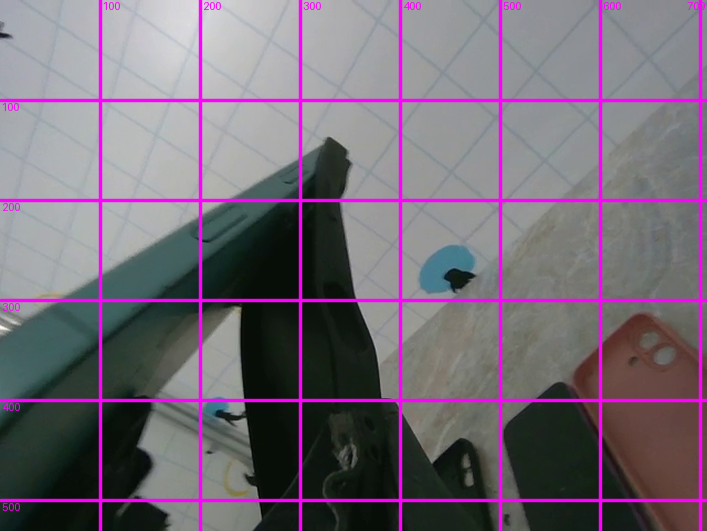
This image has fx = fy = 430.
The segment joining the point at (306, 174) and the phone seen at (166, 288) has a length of 65mm.
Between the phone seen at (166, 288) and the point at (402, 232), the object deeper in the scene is the point at (402, 232).
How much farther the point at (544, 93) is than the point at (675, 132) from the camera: 74mm.
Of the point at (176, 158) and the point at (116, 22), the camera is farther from the point at (176, 158).
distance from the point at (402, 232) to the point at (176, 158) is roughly 314mm
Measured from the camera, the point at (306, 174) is 127mm away.
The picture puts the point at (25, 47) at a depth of 515mm.
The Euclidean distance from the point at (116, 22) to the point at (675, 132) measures 591mm.
